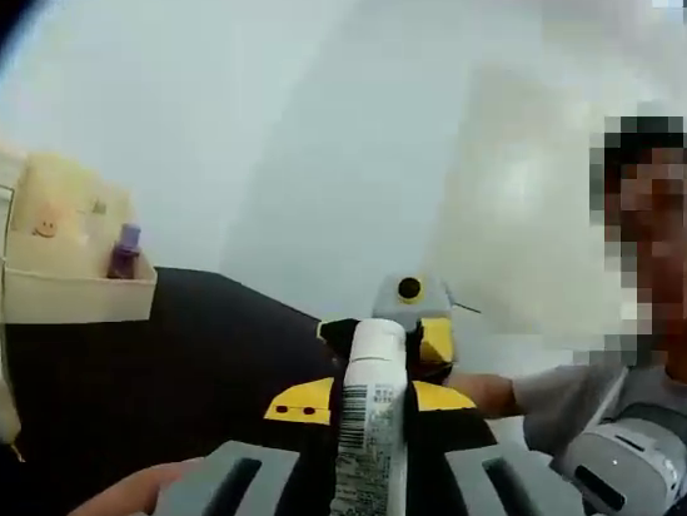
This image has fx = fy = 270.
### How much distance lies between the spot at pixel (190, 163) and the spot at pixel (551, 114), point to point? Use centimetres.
94.6cm.

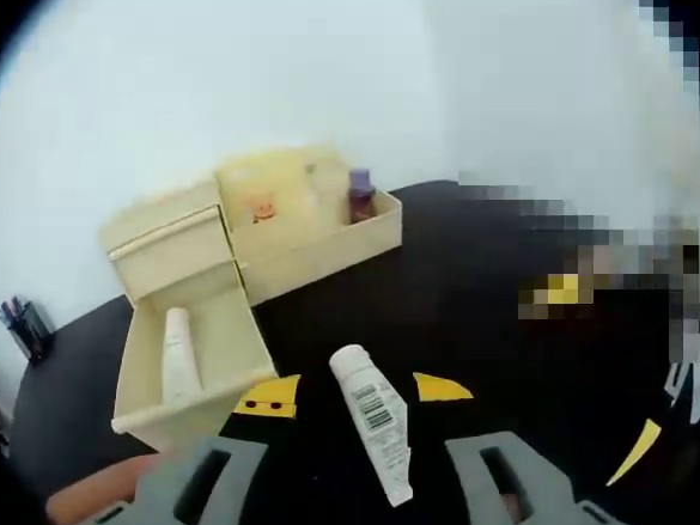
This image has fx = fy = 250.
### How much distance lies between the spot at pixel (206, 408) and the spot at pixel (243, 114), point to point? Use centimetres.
42.7cm.

